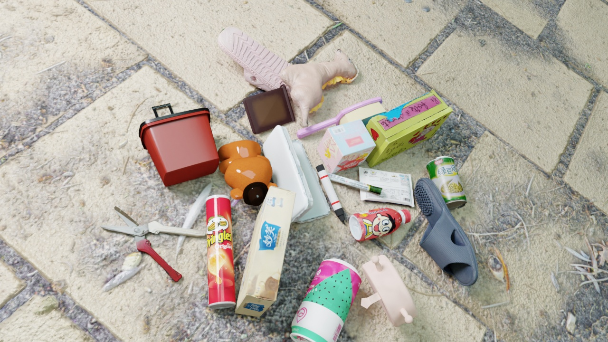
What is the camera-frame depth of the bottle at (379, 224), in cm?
96.6
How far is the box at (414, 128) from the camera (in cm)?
106.9
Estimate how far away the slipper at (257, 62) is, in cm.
108.0
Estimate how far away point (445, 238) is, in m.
0.932
